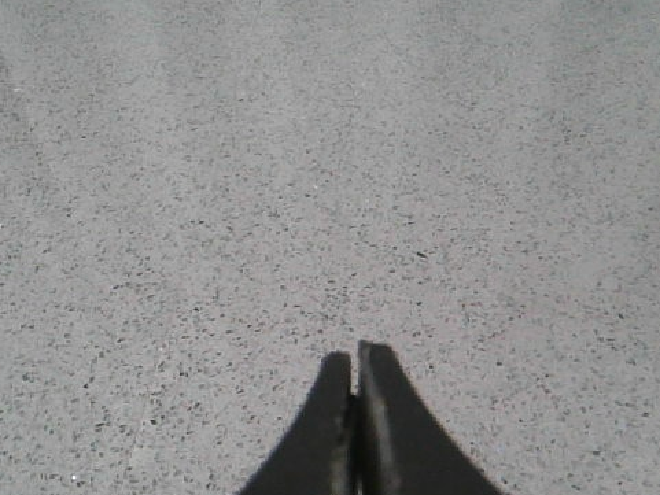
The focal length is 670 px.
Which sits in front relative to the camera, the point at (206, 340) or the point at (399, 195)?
The point at (206, 340).

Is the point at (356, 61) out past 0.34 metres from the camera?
Yep.

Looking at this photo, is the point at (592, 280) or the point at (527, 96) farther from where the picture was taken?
The point at (527, 96).

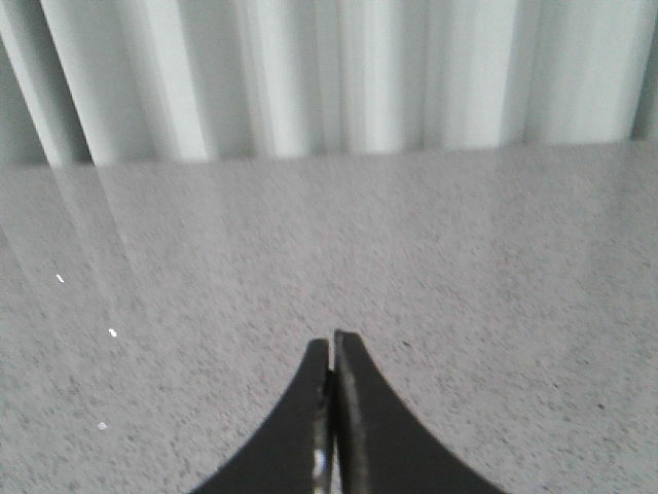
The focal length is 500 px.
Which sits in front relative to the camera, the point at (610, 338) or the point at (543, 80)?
The point at (610, 338).

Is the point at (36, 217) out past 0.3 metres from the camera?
Yep.

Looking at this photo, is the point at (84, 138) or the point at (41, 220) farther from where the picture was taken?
The point at (84, 138).

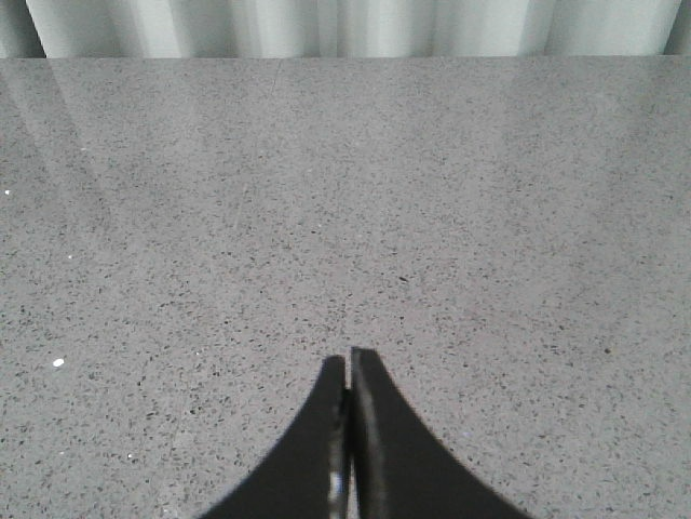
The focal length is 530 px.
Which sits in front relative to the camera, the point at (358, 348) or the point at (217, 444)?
The point at (217, 444).

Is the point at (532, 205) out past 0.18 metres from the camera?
Yep.

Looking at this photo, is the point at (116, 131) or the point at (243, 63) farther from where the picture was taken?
The point at (243, 63).

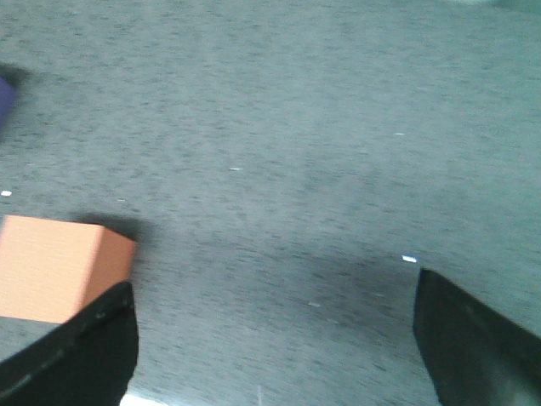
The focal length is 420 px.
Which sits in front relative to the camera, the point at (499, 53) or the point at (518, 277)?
The point at (518, 277).

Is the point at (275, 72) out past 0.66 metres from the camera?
Nope.

